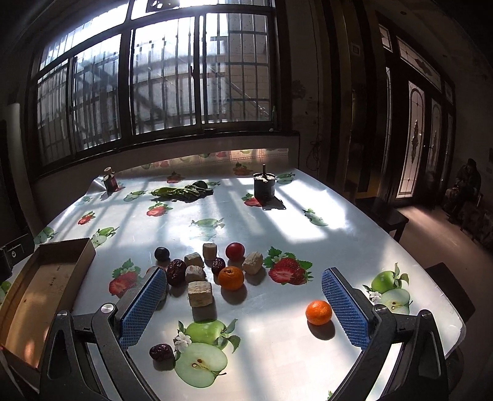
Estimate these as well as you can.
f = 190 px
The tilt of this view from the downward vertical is 65 degrees.
